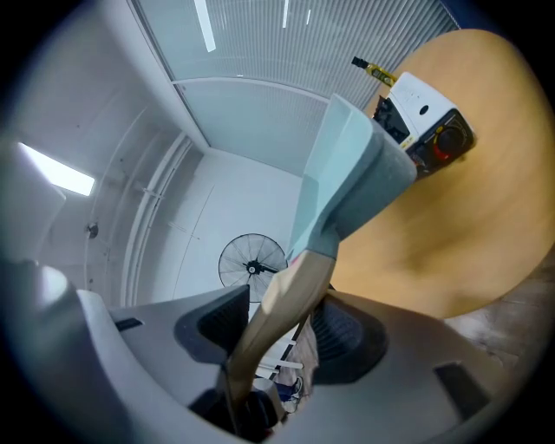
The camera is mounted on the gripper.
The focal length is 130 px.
Camera-wise, the fan seen at (252, 260) or point (238, 222), which is closer?
The fan seen at (252, 260), by the look of it.

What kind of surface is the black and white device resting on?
A light wooden tabletop

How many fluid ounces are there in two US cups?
Two US cups contain 16 US fluid ounces.

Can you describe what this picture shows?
A fisheye view from a gripper shows a pale blue-grey and tan object held in front of the camera, with a wooden table, a black and white device and a round fan in a white-walled room beyond.

